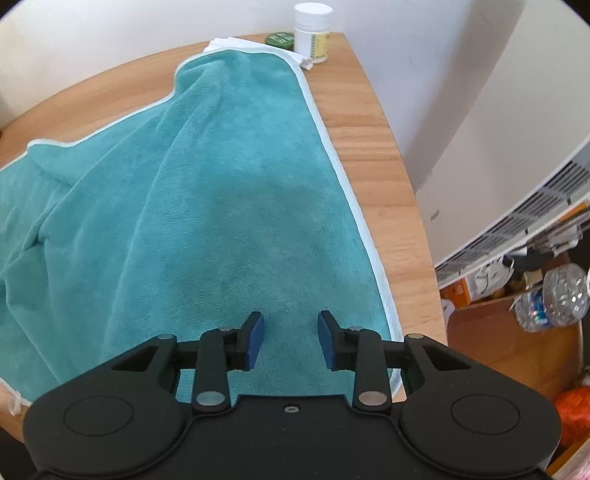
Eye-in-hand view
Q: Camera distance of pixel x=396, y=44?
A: Maybe 32.3 centimetres.
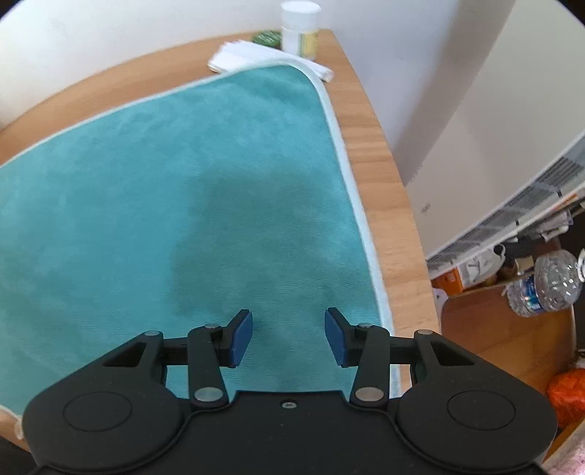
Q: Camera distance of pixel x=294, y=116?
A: Maybe 24.0 centimetres.
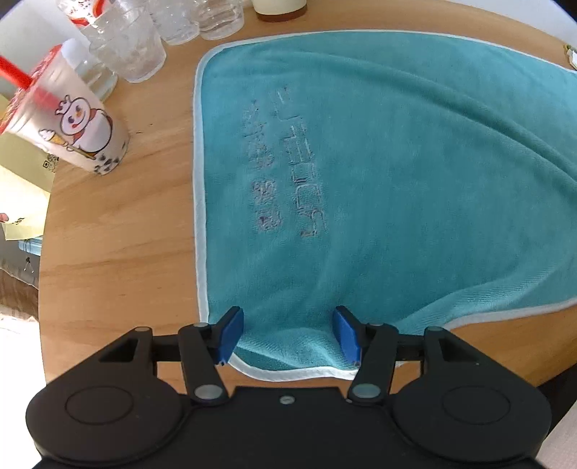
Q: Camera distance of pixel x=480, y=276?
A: Maybe 15.9 centimetres.
